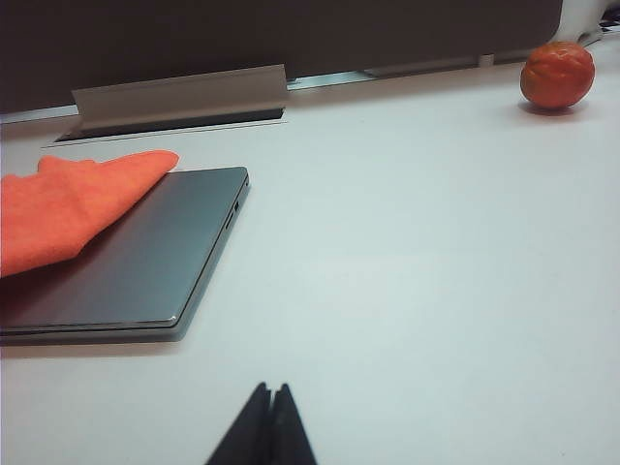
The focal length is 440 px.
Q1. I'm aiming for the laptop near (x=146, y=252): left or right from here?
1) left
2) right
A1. 1) left

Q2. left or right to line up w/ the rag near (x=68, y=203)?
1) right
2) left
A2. 2) left

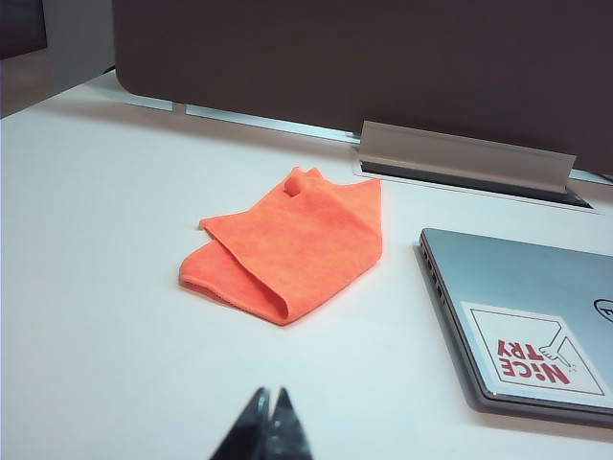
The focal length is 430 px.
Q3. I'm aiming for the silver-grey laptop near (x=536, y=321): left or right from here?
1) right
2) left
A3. 1) right

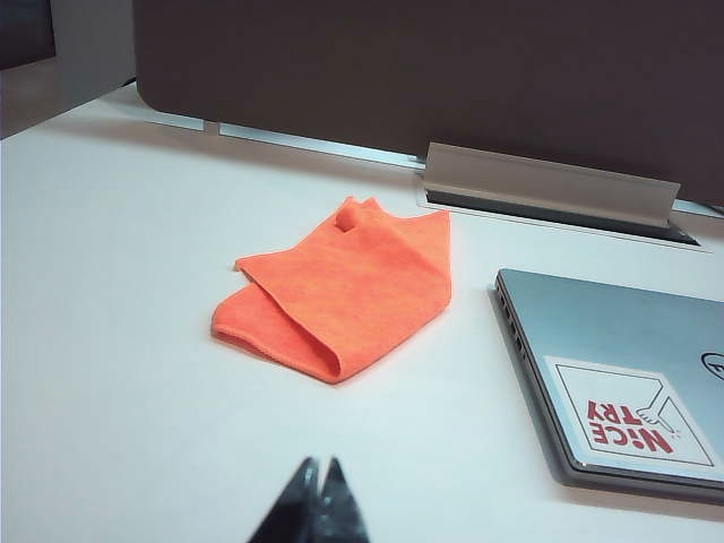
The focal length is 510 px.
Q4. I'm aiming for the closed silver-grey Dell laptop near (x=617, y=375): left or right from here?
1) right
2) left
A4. 1) right

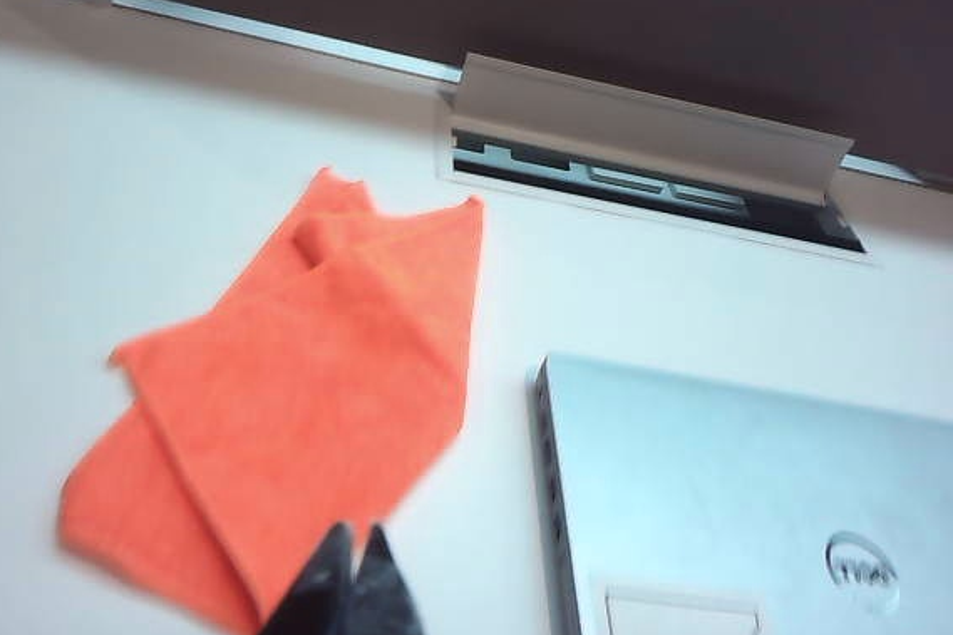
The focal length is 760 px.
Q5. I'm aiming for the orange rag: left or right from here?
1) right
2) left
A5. 2) left

